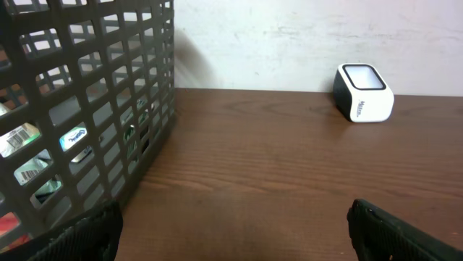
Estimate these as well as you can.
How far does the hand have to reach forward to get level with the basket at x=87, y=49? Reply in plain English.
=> Roughly 0.112 m.
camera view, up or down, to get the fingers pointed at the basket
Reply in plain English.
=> Up, in its own frame.
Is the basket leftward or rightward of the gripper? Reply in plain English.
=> Looks like left.
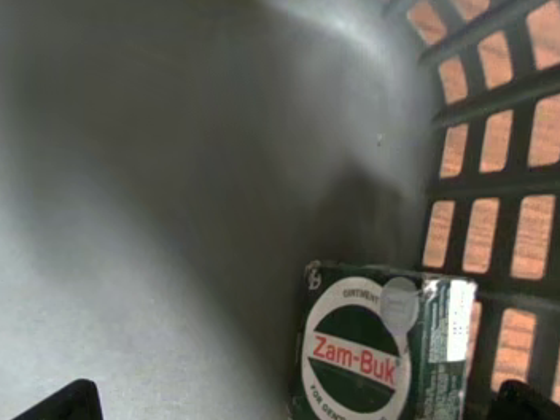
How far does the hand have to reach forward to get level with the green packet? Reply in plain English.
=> Roughly 0.061 m.
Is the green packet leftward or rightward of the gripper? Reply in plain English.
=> Looks like right.
